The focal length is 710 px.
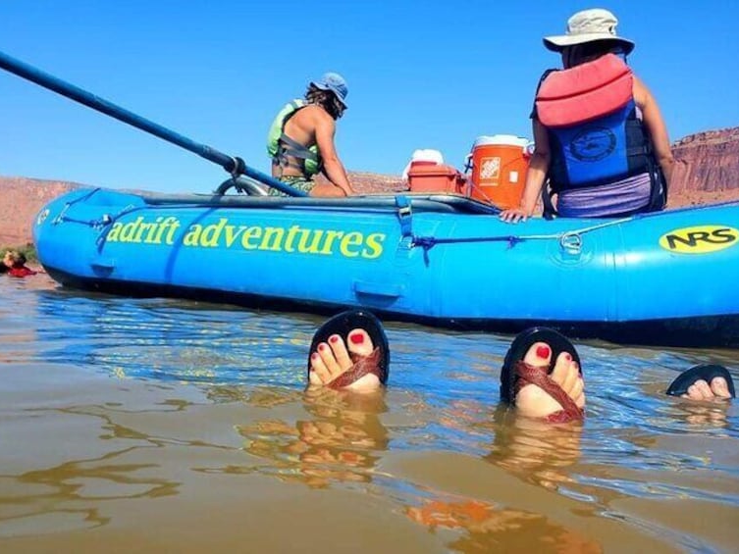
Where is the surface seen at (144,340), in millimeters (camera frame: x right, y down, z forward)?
(-806, 229, 2548)

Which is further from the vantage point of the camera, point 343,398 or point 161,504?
point 343,398

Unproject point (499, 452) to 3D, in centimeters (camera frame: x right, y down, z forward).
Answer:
(23, 32, 128)

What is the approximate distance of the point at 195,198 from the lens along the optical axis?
16.6ft

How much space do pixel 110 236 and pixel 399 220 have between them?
7.60 feet

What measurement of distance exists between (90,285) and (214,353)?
3319 millimetres

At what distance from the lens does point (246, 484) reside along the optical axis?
99 centimetres

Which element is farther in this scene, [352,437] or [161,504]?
[352,437]

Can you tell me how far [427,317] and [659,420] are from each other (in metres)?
2.05

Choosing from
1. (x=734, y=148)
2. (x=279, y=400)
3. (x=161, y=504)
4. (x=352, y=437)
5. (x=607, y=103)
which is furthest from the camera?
(x=734, y=148)

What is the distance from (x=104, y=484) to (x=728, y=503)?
35.4 inches

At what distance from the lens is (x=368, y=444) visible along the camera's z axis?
1264mm

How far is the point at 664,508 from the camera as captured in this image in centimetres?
101

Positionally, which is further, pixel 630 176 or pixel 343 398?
pixel 630 176

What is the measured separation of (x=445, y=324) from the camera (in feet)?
12.2

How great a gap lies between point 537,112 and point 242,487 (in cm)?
325

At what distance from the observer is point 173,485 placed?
97 cm

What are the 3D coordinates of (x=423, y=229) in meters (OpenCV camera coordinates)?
(0.30, -0.26, 3.87)

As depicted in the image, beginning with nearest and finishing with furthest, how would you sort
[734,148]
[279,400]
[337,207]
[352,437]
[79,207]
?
[352,437] → [279,400] → [337,207] → [79,207] → [734,148]

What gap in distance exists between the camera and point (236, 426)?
1.34 meters

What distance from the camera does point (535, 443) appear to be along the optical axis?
1.38 metres

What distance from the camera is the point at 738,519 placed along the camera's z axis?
3.20 ft

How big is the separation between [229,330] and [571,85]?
213 cm
